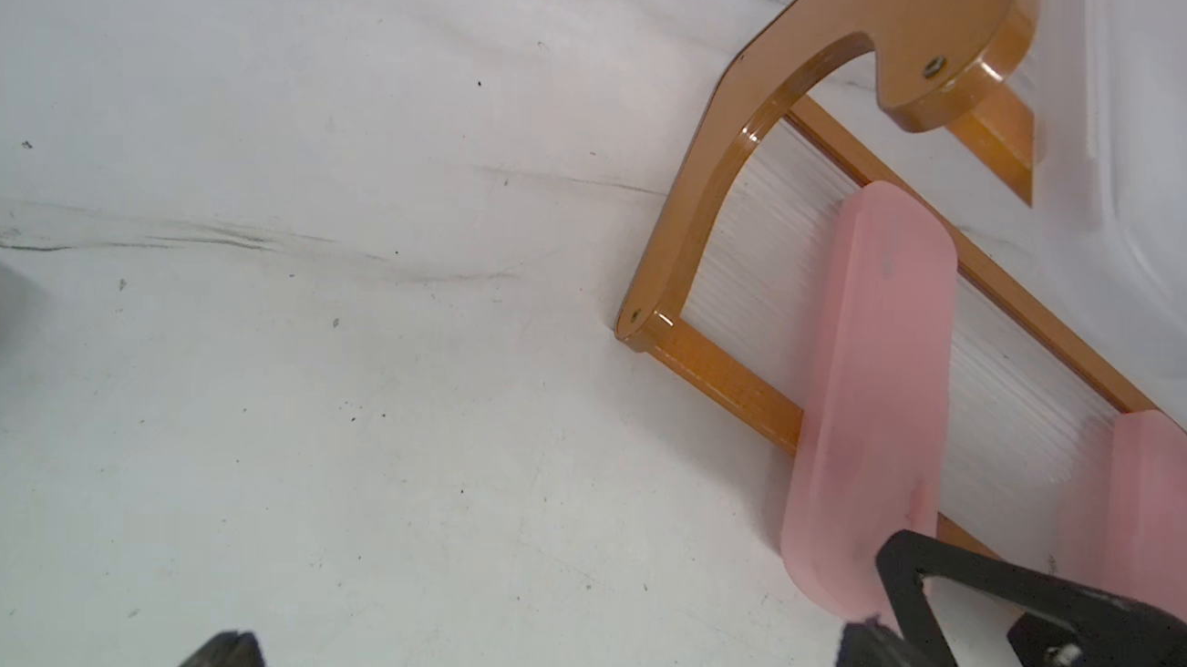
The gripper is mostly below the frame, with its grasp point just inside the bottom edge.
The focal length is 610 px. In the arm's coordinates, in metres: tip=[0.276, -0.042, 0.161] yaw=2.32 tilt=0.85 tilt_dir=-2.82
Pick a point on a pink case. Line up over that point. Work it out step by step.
Pink case: at (863, 490)
Going straight down, the gripper lands at: (355, 562)
Error right in the picture ≈ 0.216 m
Error up in the picture ≈ 0.024 m
Picture right, in the arm's axes = (cos(yaw), sin(yaw)) = (cos(2.32), sin(2.32)) = (-0.681, 0.732)
Picture up, in the arm's axes = (-sin(yaw), cos(yaw)) = (-0.732, -0.681)
Move = error right · picture right + error up · picture up = 0.216 · (-0.681, 0.732) + 0.024 · (-0.732, -0.681) = (-0.165, 0.142) m
Target = tip + move = (0.276, -0.042) + (-0.165, 0.142) = (0.111, 0.100) m
Distance to move = √((-0.165)² + 0.142²) = 0.218 m
Lined up already (within 0.02 m)? 0.218 ≥ 0.02, so no
